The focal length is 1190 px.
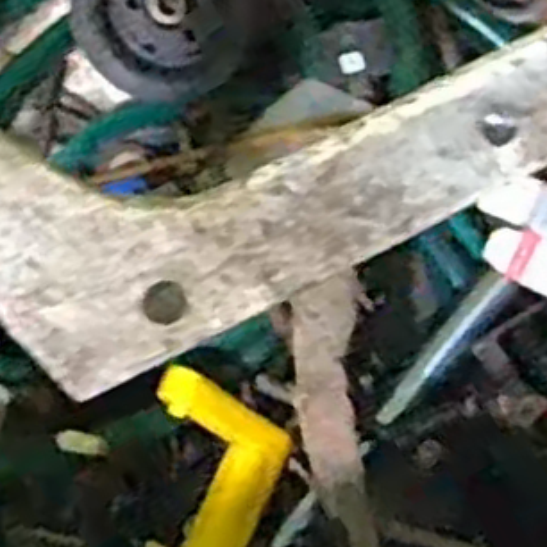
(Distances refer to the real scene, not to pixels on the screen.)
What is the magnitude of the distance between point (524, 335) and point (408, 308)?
0.066 m

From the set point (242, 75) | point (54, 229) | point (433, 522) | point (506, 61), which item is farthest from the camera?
point (242, 75)

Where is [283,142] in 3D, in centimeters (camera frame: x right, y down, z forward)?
(0.5, -6.9, 62.2)

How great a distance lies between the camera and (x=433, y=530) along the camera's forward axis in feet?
1.892

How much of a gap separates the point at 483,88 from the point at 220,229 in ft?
0.243

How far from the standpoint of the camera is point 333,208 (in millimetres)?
288

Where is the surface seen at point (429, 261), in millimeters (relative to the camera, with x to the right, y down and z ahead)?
(83, -7, 648)

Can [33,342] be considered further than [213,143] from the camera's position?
No

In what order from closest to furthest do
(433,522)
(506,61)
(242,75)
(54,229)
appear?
(54,229)
(506,61)
(433,522)
(242,75)

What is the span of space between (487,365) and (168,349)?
34.7cm

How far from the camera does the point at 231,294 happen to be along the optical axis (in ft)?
0.944

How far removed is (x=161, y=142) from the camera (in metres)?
0.651

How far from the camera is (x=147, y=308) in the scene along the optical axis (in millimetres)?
281

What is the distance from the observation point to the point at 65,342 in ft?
0.907

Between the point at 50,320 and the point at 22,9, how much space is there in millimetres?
453

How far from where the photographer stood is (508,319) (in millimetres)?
614

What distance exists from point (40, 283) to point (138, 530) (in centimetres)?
34.1

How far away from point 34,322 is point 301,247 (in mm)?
66

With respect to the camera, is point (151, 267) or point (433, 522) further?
point (433, 522)

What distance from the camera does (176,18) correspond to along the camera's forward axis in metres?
0.638

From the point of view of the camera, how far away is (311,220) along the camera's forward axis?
0.287 m

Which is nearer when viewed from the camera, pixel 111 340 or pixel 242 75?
pixel 111 340

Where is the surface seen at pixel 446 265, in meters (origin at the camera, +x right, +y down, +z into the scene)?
(0.092, -0.005, 0.645)
